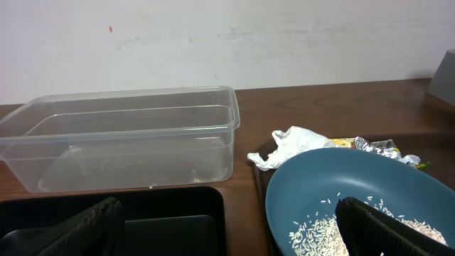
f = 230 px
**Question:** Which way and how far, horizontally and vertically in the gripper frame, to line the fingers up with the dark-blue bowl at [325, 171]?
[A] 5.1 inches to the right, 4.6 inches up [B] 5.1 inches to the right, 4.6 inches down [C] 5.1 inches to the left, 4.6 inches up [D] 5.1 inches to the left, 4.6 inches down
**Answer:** [B] 5.1 inches to the right, 4.6 inches down

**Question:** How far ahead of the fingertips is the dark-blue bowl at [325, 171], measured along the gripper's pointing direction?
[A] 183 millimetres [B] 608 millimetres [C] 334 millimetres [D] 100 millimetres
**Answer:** [A] 183 millimetres

